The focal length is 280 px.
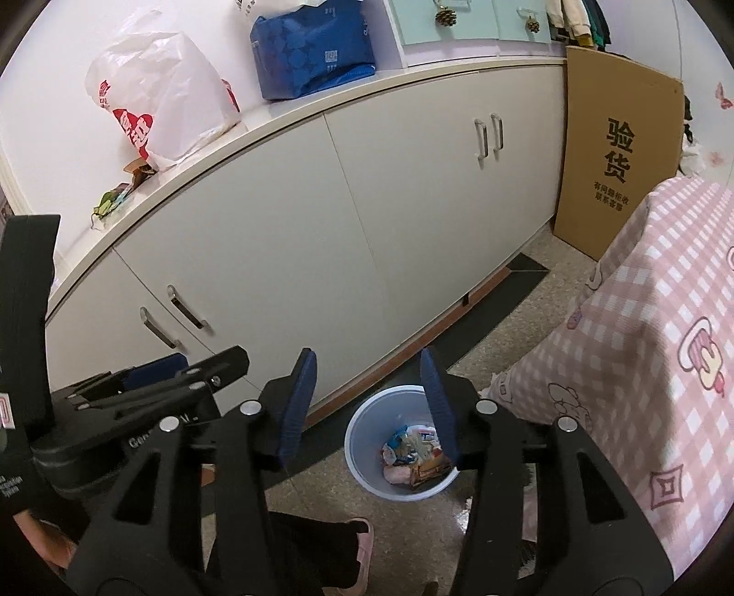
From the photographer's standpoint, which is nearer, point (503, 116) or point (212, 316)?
point (212, 316)

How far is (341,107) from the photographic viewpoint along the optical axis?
1.253 ft

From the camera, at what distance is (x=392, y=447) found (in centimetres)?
66.9

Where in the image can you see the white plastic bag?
[161, 92]

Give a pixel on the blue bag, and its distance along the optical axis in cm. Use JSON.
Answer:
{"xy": [312, 51], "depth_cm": 41.5}

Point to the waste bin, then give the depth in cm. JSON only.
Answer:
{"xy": [363, 440], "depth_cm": 57.9}

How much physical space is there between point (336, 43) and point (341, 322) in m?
0.627

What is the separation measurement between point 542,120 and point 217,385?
100.5cm

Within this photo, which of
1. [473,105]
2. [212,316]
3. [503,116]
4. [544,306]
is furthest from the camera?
[544,306]

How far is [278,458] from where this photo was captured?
0.061 metres

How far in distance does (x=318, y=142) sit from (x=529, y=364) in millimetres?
428

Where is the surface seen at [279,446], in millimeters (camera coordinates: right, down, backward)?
(-24, 44, -64)

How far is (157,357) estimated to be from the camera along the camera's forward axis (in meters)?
0.415

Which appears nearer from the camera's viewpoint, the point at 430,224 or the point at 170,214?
the point at 170,214

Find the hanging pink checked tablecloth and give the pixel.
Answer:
(642, 344)

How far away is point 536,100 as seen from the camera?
603mm

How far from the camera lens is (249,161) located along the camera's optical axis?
0.354 meters

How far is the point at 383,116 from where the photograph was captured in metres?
0.427

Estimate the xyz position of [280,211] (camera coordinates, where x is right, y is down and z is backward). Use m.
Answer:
(-0.141, -0.113, -0.426)

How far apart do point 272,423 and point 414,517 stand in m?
0.770

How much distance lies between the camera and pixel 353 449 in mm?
518
